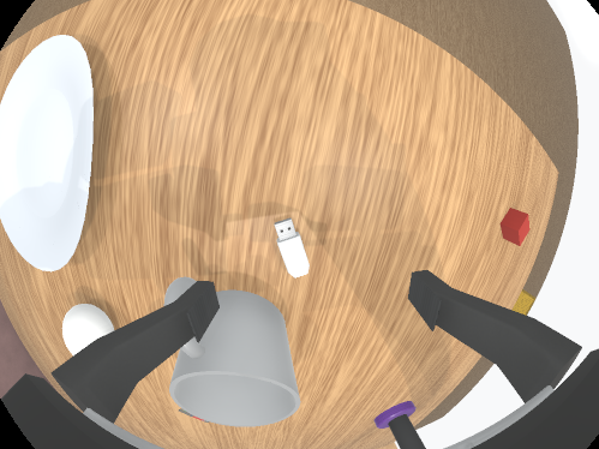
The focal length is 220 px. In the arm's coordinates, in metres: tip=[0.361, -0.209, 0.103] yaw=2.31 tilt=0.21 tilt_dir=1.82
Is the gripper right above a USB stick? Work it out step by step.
USB stick: at (292, 249)
Where the gripper would land: (296, 247)
Offset right in the image ≈ -0.003 m
Offset up in the image ≈ 0.000 m
Image right, in the arm's axes = (cos(yaw), sin(yaw)) = (cos(2.31), sin(2.31)) = (-0.674, 0.739)
Image up, in the arm's axes = (-sin(yaw), cos(yaw)) = (-0.739, -0.674)
Move = offset right · image right + offset up · image up = -0.003 · (-0.674, 0.739) + 0.000 · (-0.739, -0.674) = (0.002, -0.002) m
New position = tip + move = (0.361, -0.209) + (0.002, -0.002) = (0.363, -0.211) m
Distance to move = √(0.002² + (-0.002)²) = 0.003 m
Lined up (within 0.02 m)? 0.003 < 0.02, so yes
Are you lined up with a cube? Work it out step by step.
Cube: at (515, 226)
Where the gripper would land: (296, 247)
Offset right in the image ≈ 0.259 m
Offset up in the image ≈ -0.011 m (measured in the arm's xy plane; from this camera angle, the point appears above the landing spot)
Image right, in the arm's axes = (cos(yaw), sin(yaw)) = (cos(2.31), sin(2.31)) = (-0.674, 0.739)
Image up, in the arm's axes = (-sin(yaw), cos(yaw)) = (-0.739, -0.674)
Move = offset right · image right + offset up · image up = 0.259 · (-0.674, 0.739) + (-0.011) · (-0.739, -0.674) = (-0.166, 0.199) m
New position = tip + move = (0.361, -0.209) + (-0.166, 0.199) = (0.195, -0.010) m
Distance to move = √((-0.166)² + 0.199²) = 0.259 m
Lined up (within 0.02 m)? 0.259 ≥ 0.02, so no
